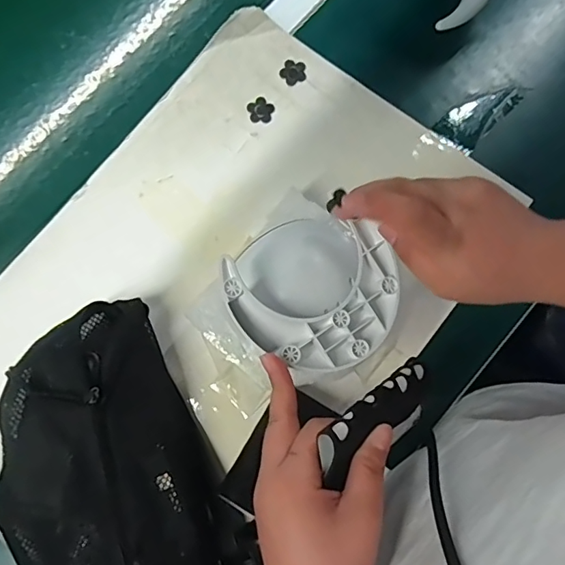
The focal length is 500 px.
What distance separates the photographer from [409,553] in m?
0.260

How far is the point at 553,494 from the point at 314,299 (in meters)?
0.184

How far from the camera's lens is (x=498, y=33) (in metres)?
0.509

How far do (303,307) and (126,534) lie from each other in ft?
0.707

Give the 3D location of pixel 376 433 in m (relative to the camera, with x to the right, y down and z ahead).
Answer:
(0.054, 0.088, 0.289)

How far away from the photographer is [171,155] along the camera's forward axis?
0.489 meters

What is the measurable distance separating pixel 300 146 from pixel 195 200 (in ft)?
0.379

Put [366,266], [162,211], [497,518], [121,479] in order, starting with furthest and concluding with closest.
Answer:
[162,211] → [121,479] → [366,266] → [497,518]

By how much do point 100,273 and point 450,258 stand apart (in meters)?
0.322

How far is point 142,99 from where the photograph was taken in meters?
0.512

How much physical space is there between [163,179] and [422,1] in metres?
0.323

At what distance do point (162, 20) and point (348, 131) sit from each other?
23.0cm

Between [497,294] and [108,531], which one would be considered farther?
[108,531]

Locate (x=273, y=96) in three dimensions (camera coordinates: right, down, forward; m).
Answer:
(-0.008, -0.185, 0.502)

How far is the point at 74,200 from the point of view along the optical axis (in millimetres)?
489

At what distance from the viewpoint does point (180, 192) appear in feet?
1.580

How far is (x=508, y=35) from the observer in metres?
0.507

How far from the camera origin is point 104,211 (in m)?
0.483

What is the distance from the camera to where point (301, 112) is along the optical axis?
498 millimetres

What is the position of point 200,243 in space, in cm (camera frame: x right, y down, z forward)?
(-7.7, -3.7, 46.8)

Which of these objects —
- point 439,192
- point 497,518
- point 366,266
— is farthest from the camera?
point 366,266

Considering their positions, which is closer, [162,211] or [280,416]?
[280,416]

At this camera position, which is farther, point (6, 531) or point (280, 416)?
point (6, 531)
